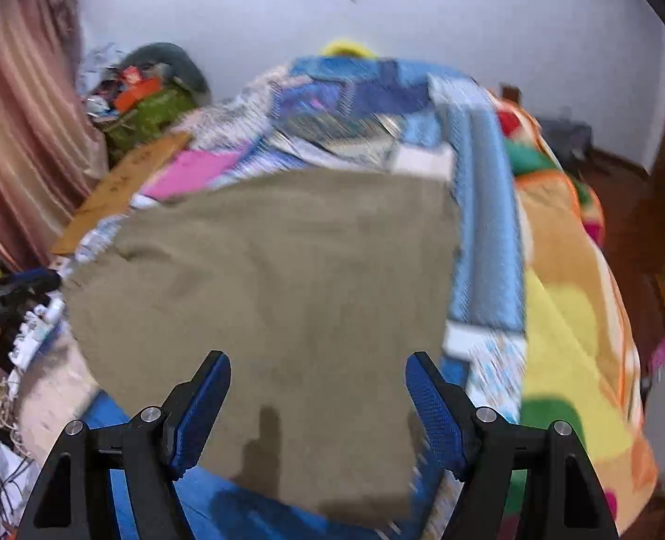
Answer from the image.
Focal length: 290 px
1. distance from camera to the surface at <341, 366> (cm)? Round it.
18cm.
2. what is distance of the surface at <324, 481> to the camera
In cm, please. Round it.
Close to 13cm.
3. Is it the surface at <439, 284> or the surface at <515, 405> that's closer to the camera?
Looks like the surface at <515, 405>.
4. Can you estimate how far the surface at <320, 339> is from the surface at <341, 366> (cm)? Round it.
approx 2cm
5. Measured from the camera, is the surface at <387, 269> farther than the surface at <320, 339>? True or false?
True
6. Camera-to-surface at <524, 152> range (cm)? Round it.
It's 33cm away.
